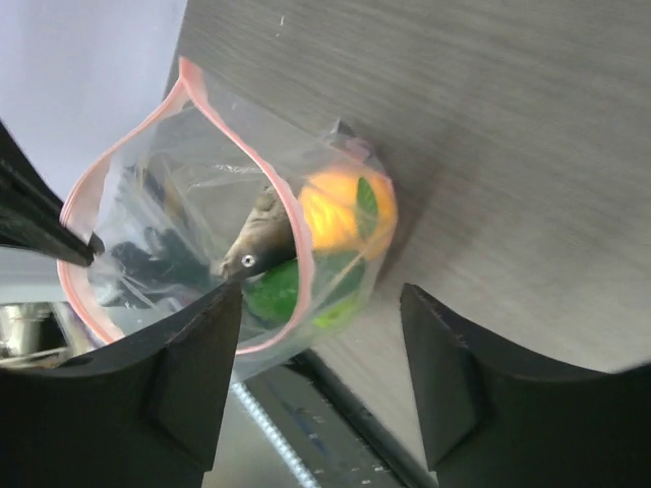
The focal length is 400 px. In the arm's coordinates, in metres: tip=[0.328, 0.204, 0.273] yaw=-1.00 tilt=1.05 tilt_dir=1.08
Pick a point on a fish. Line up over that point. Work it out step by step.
Fish: pixel (262, 246)
Spot straight below the gripper: (513, 262)
Error right in the picture ≈ -0.101 m
Error up in the picture ≈ 0.014 m
Picture right, in the arm's axes = (cos(yaw), sin(yaw)) = (cos(-1.00), sin(-1.00)) = (0.540, -0.841)
Picture up, in the arm's axes = (-sin(yaw), cos(yaw)) = (0.841, 0.540)
Move = error right × picture right + error up × picture up = -0.101 × (0.540, -0.841) + 0.014 × (0.841, 0.540) = (-0.043, 0.093) m
Goal = tip + move = (0.328, 0.204) + (-0.043, 0.093) = (0.285, 0.297) m
Length of the move = √((-0.043)² + 0.093²) = 0.102 m
Lined up to begin with (within 0.02 m)? 0.102 ≥ 0.02, so no
